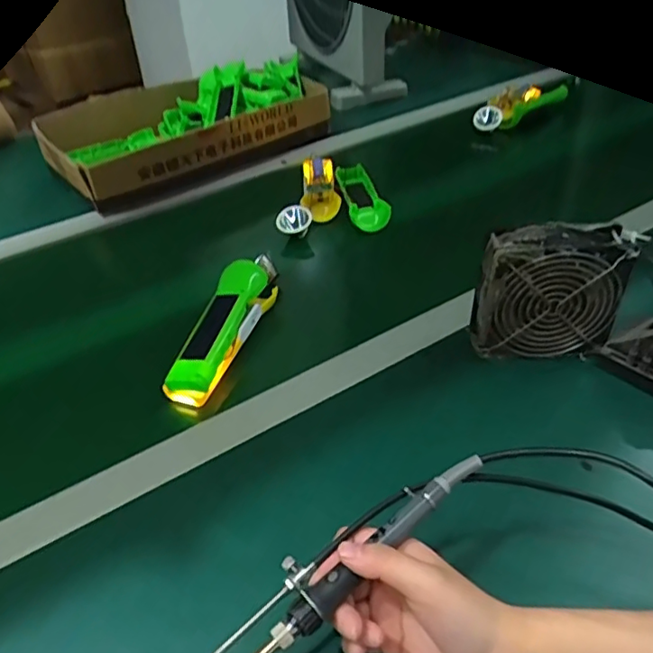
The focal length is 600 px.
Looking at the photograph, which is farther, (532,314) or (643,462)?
(532,314)

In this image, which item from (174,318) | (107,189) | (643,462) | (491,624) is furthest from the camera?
(174,318)

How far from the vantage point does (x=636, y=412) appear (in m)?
0.518

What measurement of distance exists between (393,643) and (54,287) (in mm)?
761

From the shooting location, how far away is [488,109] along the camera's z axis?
39.73 inches

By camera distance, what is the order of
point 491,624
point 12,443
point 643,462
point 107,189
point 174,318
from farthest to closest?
point 12,443 → point 174,318 → point 107,189 → point 643,462 → point 491,624

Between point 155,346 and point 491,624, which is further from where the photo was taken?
point 155,346

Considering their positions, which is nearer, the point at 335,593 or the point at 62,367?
the point at 335,593

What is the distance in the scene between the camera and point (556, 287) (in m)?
0.512

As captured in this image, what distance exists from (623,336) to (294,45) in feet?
3.445

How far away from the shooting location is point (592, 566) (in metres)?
0.417

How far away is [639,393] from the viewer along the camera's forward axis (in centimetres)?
52.7

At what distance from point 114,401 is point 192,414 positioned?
0.483 metres

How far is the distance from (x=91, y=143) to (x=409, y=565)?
0.857 metres

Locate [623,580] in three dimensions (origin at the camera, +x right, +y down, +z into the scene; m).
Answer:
(0.203, 0.173, 0.412)

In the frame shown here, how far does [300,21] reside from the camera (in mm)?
1264

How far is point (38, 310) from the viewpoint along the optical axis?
3.098 feet

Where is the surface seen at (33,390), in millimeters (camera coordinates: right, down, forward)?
(-485, 105, 1000)

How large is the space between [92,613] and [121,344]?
586 millimetres

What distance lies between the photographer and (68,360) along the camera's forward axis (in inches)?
38.47

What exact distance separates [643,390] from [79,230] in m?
0.716

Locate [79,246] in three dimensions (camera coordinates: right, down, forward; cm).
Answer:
(-35.8, -11.6, 87.7)

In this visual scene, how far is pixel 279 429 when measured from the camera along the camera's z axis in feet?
1.717
